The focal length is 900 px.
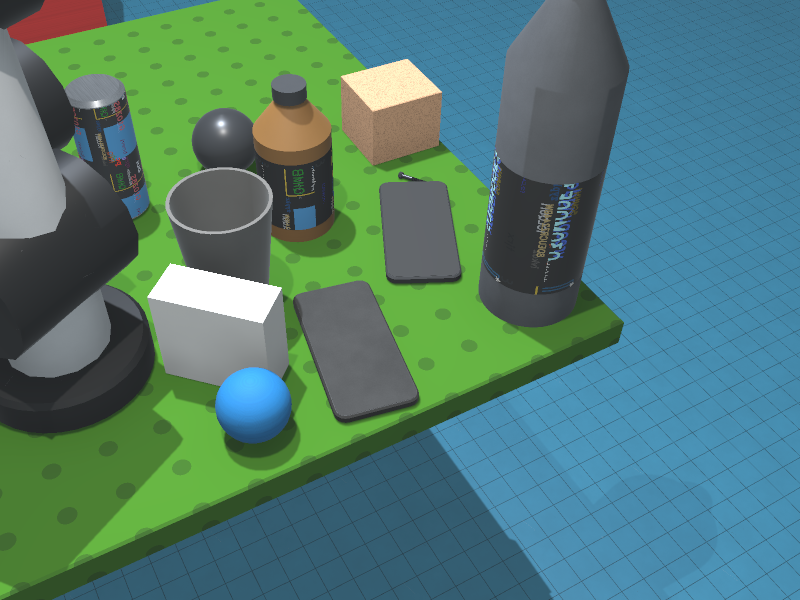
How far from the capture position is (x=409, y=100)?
90.5 cm

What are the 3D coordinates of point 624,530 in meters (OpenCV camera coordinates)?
(0.386, 0.396, 1.550)

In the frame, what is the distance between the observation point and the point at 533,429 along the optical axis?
1.698 m

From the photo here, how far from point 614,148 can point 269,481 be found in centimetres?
187.6

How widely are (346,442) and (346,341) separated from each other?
0.097 m

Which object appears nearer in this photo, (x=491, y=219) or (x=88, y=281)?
(x=88, y=281)

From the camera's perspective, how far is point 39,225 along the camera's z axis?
59.8 centimetres

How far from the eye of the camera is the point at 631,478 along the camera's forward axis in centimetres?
162.6

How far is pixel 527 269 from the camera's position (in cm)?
73.4

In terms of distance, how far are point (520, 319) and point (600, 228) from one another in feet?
4.602

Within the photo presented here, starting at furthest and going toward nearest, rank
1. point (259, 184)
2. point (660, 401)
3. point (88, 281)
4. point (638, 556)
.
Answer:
point (660, 401)
point (638, 556)
point (259, 184)
point (88, 281)

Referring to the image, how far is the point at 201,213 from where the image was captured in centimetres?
75.6

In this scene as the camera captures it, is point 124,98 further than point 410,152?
No

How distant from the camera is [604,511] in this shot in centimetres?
157.6

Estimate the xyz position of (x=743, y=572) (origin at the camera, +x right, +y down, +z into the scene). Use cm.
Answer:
(57.1, 45.3, 150.0)

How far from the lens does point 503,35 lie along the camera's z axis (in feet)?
9.015

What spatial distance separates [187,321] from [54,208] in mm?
128
